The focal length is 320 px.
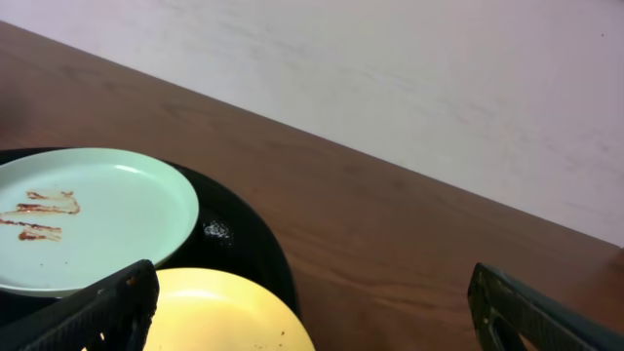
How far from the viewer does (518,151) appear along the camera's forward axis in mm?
594

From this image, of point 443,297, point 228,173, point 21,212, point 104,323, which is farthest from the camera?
point 228,173

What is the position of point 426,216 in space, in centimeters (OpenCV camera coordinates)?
(18.2, 6.6, 49.0)

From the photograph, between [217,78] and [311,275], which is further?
[217,78]

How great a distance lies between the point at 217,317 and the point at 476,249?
37.7cm

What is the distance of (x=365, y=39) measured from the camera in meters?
0.536

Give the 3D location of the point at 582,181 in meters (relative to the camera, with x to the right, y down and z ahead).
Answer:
(0.525, 0.015, 0.601)

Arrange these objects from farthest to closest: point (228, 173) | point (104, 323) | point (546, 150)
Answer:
point (546, 150)
point (228, 173)
point (104, 323)

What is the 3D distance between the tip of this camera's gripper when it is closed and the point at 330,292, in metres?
0.231

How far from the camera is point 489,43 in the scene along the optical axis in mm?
519

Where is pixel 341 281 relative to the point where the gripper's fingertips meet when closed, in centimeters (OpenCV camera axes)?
(3.4, 7.6, 23.3)

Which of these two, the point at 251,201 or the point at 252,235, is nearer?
the point at 252,235

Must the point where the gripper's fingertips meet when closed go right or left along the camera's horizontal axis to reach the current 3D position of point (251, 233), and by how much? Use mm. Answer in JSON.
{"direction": "left", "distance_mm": 61}

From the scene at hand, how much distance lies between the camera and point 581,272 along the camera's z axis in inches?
19.13

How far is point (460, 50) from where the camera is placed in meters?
0.529

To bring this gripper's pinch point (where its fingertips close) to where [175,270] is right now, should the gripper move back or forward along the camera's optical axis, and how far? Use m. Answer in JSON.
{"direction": "forward", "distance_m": 0.154}

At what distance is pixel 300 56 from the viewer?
55.9 cm

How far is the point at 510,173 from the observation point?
0.615 meters

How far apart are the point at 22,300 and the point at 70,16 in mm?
604

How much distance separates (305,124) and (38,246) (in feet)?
1.470

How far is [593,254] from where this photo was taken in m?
0.547

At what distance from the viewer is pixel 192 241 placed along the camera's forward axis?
30.8 centimetres

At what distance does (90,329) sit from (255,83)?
563 millimetres

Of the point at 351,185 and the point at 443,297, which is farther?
the point at 351,185

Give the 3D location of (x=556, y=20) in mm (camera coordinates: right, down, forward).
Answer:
(389, -241, 493)

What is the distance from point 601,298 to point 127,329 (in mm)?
595

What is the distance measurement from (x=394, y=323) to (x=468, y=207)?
0.339 metres
